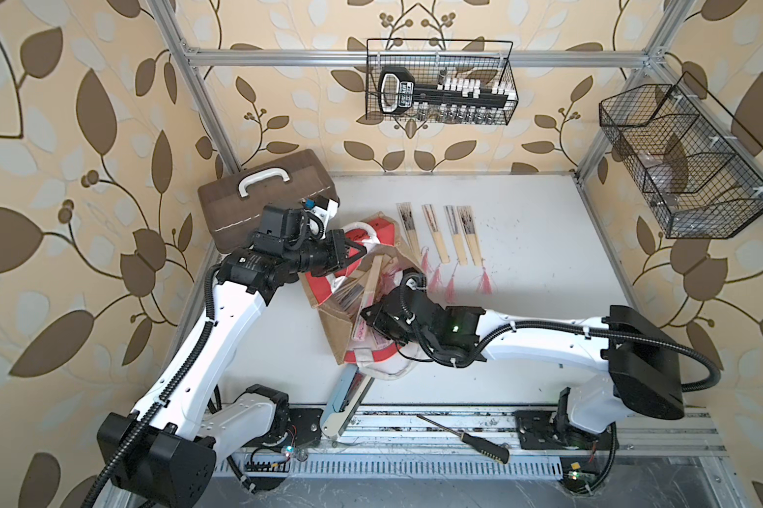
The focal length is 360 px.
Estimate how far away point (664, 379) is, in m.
0.428
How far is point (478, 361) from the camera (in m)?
0.549
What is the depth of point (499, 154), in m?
1.192
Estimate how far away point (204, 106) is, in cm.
103.2
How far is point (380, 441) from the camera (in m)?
0.740
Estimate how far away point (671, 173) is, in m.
0.799
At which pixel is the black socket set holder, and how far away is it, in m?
(398, 93), 0.853 m
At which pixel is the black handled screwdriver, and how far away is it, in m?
(493, 450), 0.710 m
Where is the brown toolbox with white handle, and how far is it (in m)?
(237, 201), 0.893 m
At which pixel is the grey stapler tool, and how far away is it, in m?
(353, 387), 0.784 m
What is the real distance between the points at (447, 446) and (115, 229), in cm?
80.5
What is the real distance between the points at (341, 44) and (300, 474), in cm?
96.4
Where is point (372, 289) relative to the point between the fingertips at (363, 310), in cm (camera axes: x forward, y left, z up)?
2.6, -1.9, 4.1
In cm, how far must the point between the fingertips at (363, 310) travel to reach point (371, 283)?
6.8
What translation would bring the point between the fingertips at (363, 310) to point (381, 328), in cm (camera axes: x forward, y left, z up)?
-9.6, -4.2, -0.7
